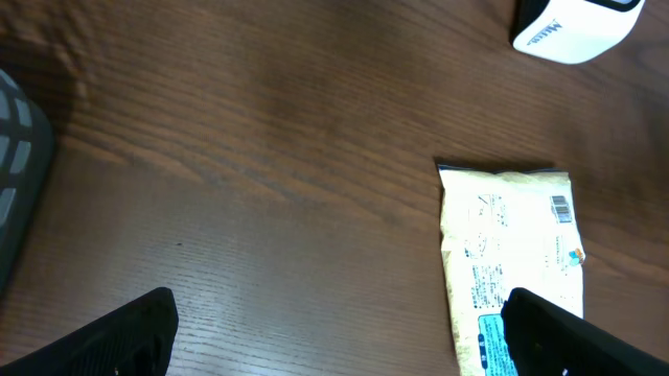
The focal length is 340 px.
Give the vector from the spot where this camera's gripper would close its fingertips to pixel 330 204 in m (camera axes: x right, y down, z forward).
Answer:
(-0.005, -0.020, 0.209)

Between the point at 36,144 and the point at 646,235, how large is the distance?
0.58 metres

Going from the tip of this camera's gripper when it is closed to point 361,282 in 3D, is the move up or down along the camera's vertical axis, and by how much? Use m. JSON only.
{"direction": "down", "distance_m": 0.052}

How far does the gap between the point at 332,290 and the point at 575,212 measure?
27.1cm

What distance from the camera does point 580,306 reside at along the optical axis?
0.30m

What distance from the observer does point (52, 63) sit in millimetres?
260

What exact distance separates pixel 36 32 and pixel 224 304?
0.847 ft

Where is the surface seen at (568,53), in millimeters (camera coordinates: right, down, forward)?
(230, -135, 335)

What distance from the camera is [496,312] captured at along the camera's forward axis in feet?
0.98

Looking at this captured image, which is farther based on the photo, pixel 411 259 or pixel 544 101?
pixel 544 101

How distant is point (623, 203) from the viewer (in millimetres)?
371

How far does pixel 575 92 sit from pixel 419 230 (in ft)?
0.76

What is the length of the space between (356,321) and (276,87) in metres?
0.22

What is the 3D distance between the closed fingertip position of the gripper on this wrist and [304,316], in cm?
22.1

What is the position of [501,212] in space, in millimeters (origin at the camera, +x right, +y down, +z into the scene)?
(144, 21, 298)

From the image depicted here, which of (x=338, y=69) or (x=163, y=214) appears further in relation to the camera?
(x=338, y=69)

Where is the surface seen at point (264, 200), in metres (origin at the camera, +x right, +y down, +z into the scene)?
(-0.063, 0.010, 0.293)

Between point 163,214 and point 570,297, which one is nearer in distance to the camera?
point 163,214

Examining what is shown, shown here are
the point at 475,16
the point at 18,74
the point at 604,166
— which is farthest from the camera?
the point at 604,166

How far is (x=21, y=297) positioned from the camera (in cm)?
25.6

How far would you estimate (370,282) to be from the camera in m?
0.31

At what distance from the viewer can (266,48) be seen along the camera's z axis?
0.963ft

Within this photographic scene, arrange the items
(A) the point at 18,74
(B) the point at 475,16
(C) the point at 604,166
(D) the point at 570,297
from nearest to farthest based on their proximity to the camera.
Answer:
(A) the point at 18,74 < (D) the point at 570,297 < (B) the point at 475,16 < (C) the point at 604,166

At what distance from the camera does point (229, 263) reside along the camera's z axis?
0.29 metres

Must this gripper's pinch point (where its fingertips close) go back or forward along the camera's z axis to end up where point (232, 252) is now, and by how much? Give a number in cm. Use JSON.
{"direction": "forward", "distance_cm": 19.2}

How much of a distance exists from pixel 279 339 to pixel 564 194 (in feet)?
0.93

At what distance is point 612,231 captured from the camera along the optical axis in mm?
368
